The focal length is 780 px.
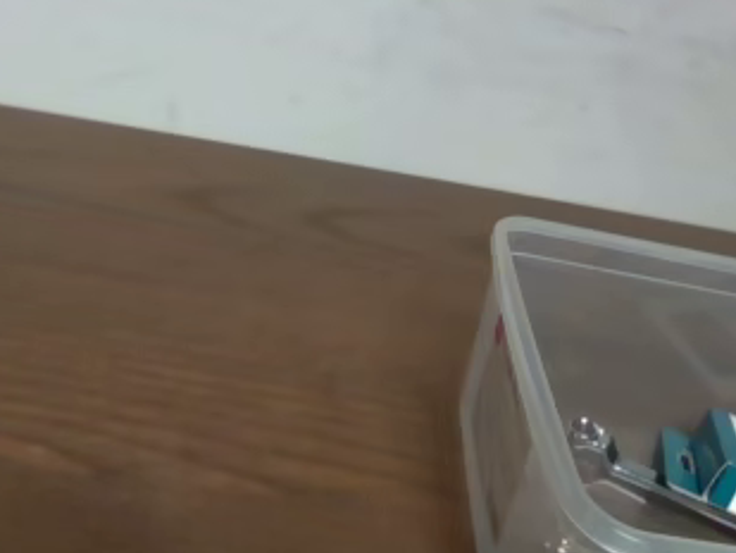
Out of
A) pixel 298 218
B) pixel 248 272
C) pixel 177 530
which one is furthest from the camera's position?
pixel 298 218

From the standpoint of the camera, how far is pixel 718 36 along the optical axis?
1.866ft

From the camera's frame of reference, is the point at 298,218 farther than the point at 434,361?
Yes

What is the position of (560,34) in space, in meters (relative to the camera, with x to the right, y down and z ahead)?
(0.138, -0.172, 0.563)

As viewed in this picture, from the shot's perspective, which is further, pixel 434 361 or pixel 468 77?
pixel 468 77

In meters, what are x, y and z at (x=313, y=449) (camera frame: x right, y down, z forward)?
(-0.024, 0.077, 0.341)

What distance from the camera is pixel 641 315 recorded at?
0.350 metres

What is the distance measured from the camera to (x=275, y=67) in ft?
1.859

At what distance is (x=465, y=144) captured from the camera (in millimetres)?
604

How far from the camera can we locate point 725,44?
57.2 cm

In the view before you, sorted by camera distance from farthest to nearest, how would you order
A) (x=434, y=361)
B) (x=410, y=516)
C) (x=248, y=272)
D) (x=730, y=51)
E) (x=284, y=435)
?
(x=730, y=51) → (x=248, y=272) → (x=434, y=361) → (x=284, y=435) → (x=410, y=516)

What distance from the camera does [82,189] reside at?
0.499m

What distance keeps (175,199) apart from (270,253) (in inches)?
3.30

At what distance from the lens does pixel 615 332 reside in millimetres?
354

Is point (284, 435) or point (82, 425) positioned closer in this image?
point (82, 425)

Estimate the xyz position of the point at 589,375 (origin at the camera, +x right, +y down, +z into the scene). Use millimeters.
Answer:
(106, 47, 367)

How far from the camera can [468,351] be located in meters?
0.431

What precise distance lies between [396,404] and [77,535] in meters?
0.161

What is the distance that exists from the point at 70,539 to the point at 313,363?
0.152 metres

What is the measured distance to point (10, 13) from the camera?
0.542 m

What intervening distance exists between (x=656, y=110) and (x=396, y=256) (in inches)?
9.68

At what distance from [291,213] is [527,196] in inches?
8.24

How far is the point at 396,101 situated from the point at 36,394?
349 mm
